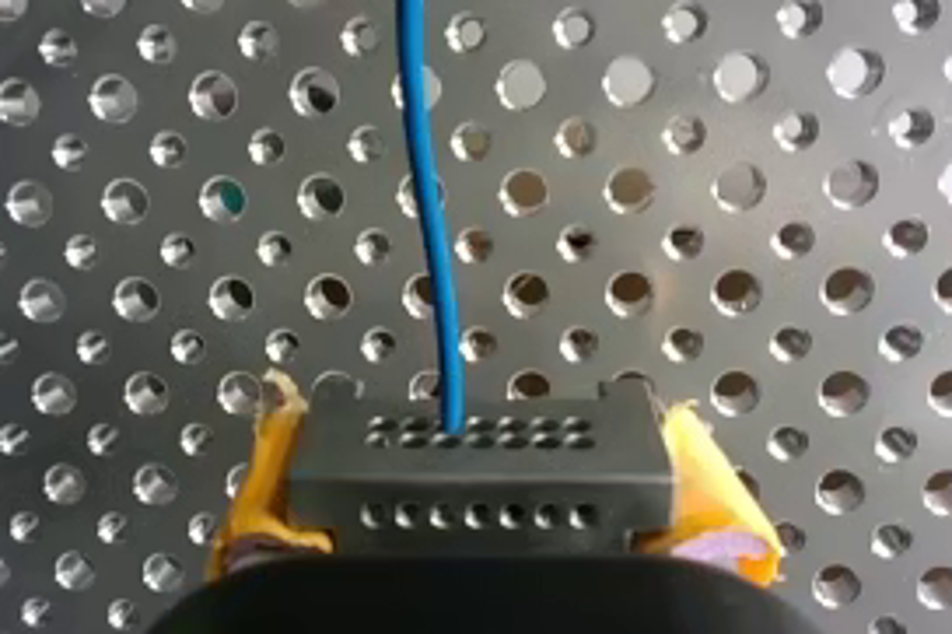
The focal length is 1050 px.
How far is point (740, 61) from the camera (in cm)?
19.4
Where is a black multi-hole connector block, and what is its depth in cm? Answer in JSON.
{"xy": [547, 481], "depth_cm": 11.2}
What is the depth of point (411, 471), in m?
0.114
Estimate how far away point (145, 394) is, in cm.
22.2
